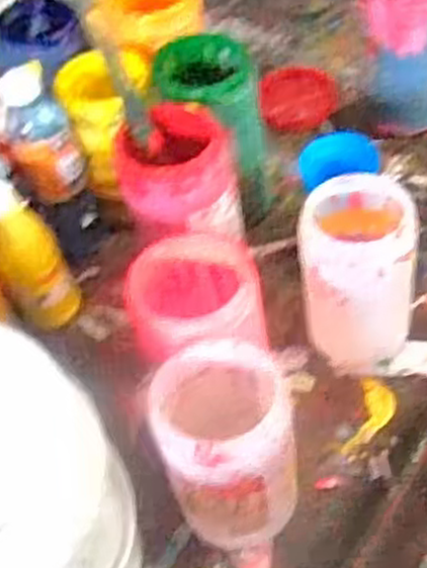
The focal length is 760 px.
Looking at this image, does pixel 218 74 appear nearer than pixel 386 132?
Yes

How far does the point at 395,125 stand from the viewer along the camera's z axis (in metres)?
0.89

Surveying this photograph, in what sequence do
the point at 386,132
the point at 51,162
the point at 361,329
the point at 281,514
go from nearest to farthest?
the point at 281,514 → the point at 361,329 → the point at 51,162 → the point at 386,132

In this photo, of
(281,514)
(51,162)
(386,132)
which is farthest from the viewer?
(386,132)

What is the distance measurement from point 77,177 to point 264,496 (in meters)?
0.40

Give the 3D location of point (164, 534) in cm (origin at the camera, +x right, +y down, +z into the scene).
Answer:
(-4.2, 20.5, 60.9)

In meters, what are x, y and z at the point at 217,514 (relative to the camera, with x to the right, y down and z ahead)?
(0.001, 0.166, 0.533)

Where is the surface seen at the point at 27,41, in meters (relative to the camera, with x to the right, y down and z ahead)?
(-0.191, -0.248, 0.903)

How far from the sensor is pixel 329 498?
61.0 centimetres

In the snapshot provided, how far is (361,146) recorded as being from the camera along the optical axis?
2.353 ft

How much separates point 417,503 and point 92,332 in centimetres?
35.5

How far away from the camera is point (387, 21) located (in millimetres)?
792

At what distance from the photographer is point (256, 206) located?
808 mm

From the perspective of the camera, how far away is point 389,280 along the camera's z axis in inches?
24.04

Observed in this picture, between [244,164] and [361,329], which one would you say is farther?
[244,164]

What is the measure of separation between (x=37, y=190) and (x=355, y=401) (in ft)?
1.19

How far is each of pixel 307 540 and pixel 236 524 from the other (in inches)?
3.35

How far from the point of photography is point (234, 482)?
1.625ft

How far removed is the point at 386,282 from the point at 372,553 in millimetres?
220

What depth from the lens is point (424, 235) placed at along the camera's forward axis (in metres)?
0.79

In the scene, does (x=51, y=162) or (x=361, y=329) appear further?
(x=51, y=162)

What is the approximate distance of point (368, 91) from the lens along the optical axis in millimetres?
863

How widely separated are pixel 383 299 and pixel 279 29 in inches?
21.73
